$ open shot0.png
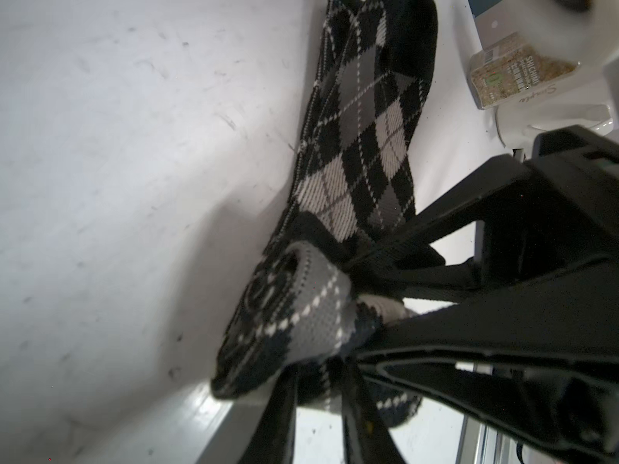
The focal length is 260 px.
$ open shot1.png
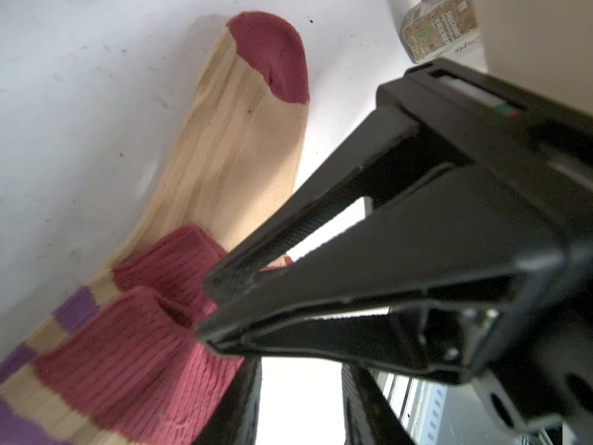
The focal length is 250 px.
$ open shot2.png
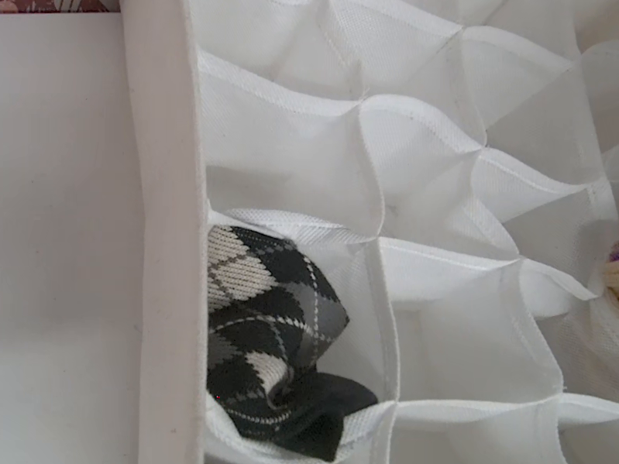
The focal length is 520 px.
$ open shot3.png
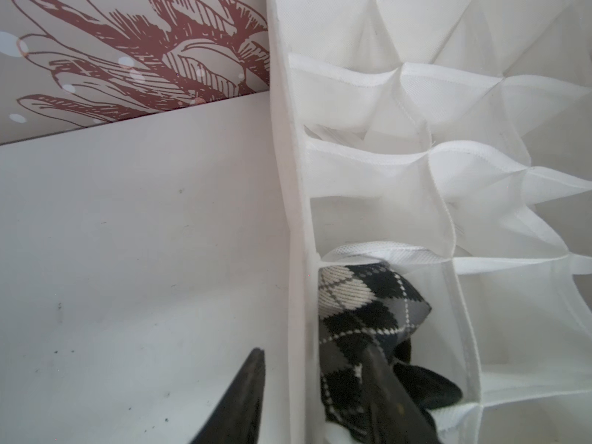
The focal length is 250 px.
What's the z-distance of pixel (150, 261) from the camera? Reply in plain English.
The camera sees pixel (150, 261) at a depth of 20.7 centimetres.
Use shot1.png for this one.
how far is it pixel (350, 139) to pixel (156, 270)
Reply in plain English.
Going straight from pixel (350, 139) to pixel (156, 270) covers 9.6 centimetres.
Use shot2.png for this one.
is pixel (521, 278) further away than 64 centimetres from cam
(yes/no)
No
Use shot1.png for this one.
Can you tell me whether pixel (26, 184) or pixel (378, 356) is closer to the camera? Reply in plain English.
Between pixel (26, 184) and pixel (378, 356), the one that comes first in depth is pixel (378, 356).
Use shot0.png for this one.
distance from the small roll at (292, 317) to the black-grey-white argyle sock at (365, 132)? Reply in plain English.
The Euclidean distance from the small roll at (292, 317) to the black-grey-white argyle sock at (365, 132) measures 10.3 centimetres.
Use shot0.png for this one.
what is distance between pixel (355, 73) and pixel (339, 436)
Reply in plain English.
Taking depth into account, pixel (355, 73) and pixel (339, 436) are 16.6 centimetres apart.
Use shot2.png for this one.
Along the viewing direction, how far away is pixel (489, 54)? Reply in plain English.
The distance from the camera to pixel (489, 54) is 31.6 centimetres.
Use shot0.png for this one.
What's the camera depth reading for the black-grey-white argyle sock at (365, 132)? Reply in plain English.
Measured from the camera, the black-grey-white argyle sock at (365, 132) is 13.8 centimetres away.
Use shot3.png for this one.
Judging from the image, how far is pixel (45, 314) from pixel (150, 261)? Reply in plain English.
Measured point to point, pixel (45, 314) and pixel (150, 261) are 7.5 centimetres apart.
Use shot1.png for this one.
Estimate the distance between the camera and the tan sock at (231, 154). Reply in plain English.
Measured from the camera, the tan sock at (231, 154) is 15.6 centimetres away.
